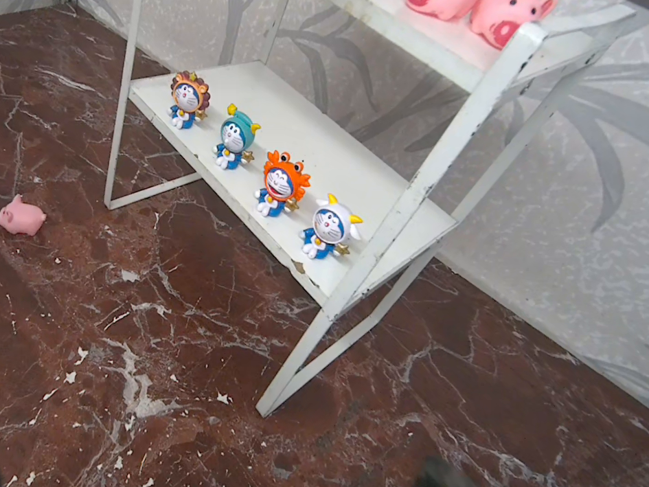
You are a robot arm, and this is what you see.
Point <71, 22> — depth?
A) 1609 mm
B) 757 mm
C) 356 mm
B
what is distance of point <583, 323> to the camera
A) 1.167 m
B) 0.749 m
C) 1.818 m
B
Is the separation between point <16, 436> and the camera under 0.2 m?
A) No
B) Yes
A
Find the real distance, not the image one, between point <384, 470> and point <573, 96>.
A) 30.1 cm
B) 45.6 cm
B
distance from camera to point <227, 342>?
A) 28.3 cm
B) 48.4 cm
B
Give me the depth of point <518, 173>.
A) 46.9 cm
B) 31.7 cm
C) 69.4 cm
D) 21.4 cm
C
